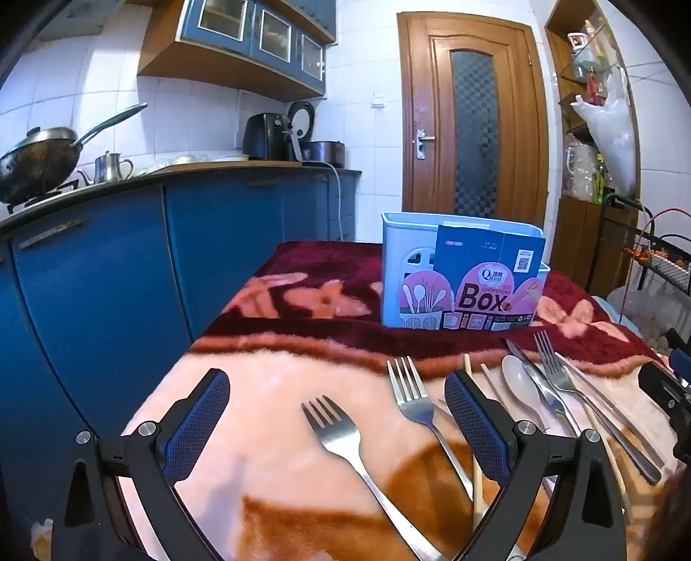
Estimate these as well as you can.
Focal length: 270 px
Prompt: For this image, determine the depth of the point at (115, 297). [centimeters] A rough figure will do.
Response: 41 cm

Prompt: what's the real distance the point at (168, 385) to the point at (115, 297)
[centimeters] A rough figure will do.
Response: 41 cm

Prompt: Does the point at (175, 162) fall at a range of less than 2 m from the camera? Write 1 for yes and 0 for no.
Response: 1

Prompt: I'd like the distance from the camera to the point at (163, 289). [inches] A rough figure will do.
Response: 21 in

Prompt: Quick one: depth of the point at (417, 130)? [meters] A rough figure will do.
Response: 1.24 m

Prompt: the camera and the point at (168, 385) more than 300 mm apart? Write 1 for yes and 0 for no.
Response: 0

